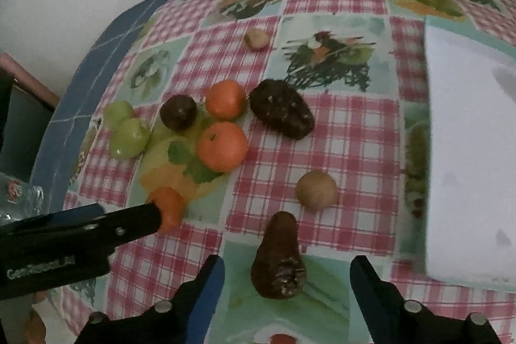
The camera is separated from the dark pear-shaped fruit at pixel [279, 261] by 13.9 cm.
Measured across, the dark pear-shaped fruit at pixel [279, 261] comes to 2.9 cm.
